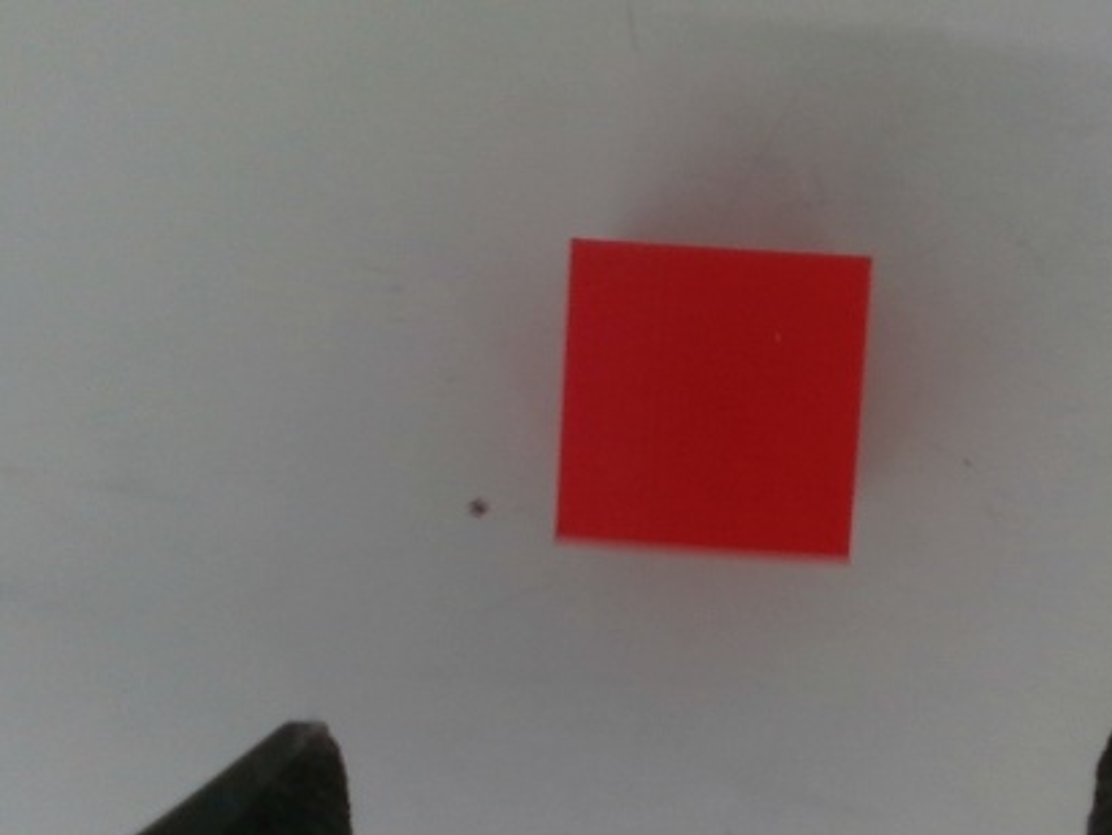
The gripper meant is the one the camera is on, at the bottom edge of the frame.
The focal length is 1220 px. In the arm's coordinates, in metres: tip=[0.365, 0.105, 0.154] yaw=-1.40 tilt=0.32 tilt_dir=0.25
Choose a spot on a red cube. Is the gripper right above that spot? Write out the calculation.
Red cube: at (714, 329)
Where the gripper would land: (697, 622)
Error right in the picture ≈ 0.002 m
Error up in the picture ≈ 0.058 m
Picture right, in the arm's axes = (cos(yaw), sin(yaw)) = (cos(-1.40), sin(-1.40)) = (0.170, -0.985)
Picture up, in the arm's axes = (-sin(yaw), cos(yaw)) = (0.985, 0.170)
Move = error right × picture right + error up × picture up = 0.002 × (0.170, -0.985) + 0.058 × (0.985, 0.170) = (0.057, 0.008) m
Target = tip + move = (0.365, 0.105) + (0.057, 0.008) = (0.422, 0.113) m
Length of the move = √(0.057² + 0.008²) = 0.058 m
Lined up (within 0.02 m)? 0.058 ≥ 0.02, so no
